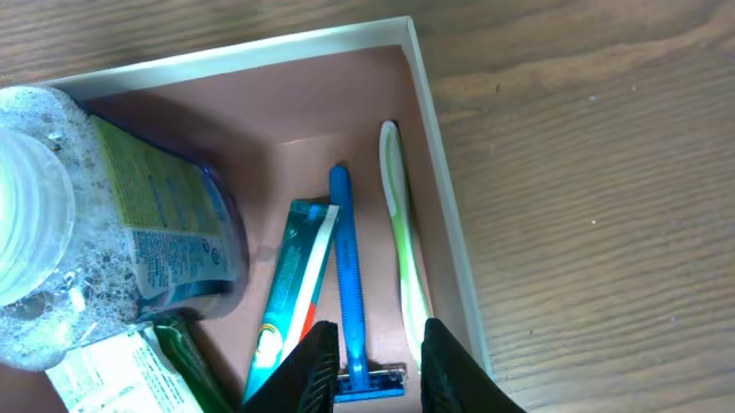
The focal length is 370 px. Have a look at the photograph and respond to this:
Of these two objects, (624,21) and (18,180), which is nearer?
(18,180)

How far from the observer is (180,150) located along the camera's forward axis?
18.0cm

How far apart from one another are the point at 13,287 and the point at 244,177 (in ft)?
0.40

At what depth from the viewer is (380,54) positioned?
0.12 meters

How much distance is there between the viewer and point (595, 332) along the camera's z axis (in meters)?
0.18

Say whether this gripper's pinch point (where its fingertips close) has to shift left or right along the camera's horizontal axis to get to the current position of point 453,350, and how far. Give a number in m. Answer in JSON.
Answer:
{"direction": "right", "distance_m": 0.018}

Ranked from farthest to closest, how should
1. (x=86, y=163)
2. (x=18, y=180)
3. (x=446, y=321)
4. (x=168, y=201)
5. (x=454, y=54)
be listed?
(x=454, y=54) > (x=446, y=321) > (x=168, y=201) > (x=86, y=163) > (x=18, y=180)

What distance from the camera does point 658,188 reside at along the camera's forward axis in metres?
0.19

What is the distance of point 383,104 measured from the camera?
16.8 cm

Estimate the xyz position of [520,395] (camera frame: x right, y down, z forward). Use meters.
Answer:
(0.074, 0.093, 0.182)

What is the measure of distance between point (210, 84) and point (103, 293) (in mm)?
72

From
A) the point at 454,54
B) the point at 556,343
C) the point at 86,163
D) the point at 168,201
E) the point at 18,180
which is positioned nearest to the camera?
the point at 18,180

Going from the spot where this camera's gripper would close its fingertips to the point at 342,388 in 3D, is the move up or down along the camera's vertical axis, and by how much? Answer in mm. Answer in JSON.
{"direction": "down", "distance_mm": 53}

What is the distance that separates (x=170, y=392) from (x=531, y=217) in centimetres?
18.7

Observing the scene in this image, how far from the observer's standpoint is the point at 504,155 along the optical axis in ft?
0.65

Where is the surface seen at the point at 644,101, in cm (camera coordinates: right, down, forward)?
(14.7, -5.7, 19.8)

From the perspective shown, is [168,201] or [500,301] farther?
[500,301]

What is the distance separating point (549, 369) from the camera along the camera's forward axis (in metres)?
0.18

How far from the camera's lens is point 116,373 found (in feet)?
0.51

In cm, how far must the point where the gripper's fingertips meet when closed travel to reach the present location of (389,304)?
9.5

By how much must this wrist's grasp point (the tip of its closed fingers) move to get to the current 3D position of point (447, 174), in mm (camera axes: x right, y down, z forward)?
(22, -43, 9)

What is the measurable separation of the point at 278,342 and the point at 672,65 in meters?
0.25

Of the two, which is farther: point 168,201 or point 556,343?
point 556,343

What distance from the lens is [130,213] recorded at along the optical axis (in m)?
0.10

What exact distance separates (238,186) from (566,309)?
0.18m

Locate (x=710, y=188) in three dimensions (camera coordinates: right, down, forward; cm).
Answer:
(17.5, -1.0, 19.0)

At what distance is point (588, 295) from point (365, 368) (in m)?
0.12
